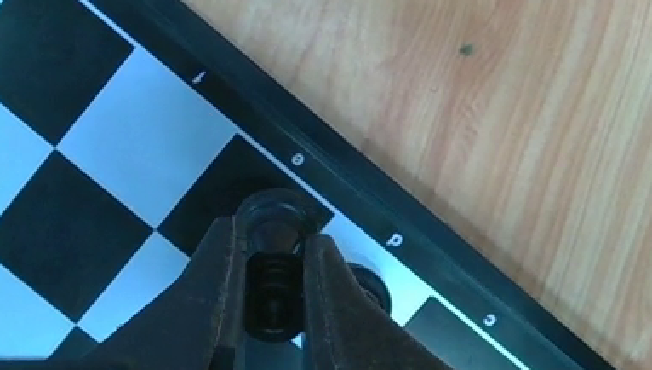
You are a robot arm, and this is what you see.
Question: Camera distance of point <538, 326>?
Answer: roughly 19.2 cm

Question: I'd like to know the distance between point <538, 326> and point <385, 0>.
Answer: roughly 9.2 cm

Question: does point <460, 34> exceed 36 cm in distance from the camera
Answer yes or no.
Answer: no

Question: What's the depth to point <385, 0>?
Answer: roughly 19.2 cm

